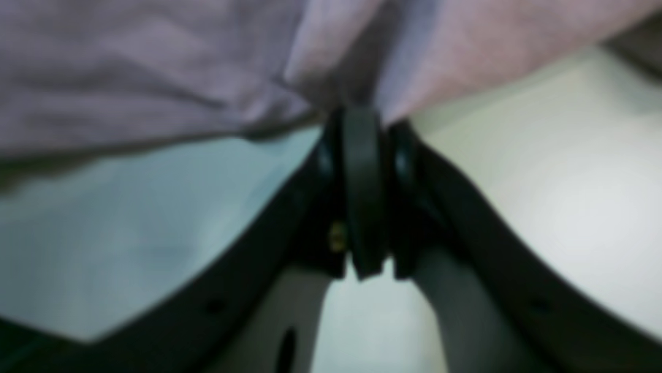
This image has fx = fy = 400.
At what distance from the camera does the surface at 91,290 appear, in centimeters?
18.3 cm
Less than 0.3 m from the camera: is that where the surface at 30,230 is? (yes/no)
yes
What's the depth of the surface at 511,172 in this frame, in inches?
5.7 in
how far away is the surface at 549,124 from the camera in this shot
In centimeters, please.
14.0 cm
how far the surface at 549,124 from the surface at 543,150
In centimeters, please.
1.0 cm
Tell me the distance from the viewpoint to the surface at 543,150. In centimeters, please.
14.2 cm
